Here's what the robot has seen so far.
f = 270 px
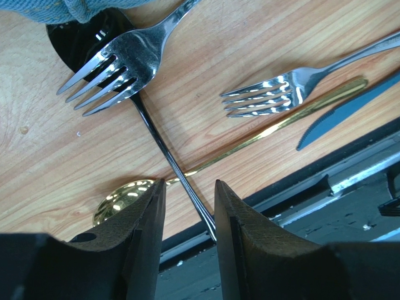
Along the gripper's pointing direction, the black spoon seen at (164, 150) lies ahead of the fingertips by 3.6 cm.
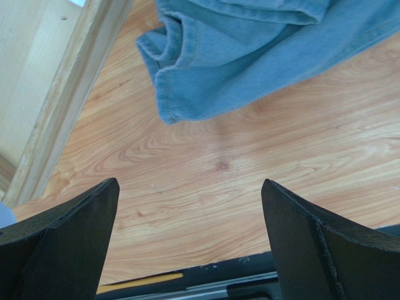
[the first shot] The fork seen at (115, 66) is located 7.4 cm from the end effector's fingertips.
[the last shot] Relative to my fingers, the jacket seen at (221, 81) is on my right.
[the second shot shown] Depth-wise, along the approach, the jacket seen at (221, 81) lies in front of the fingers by 16.2 cm.
